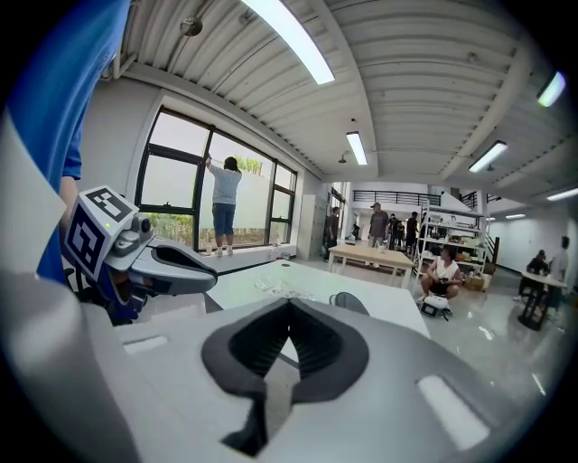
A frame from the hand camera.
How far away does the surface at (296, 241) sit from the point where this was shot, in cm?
370.9 centimeters.

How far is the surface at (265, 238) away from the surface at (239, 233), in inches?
27.0 inches.

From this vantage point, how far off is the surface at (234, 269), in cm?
227.9 centimeters.

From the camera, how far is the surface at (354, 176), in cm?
368.0 centimeters.

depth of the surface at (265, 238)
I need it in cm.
316.5 centimeters.

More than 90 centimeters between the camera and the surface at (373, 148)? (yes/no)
Yes.

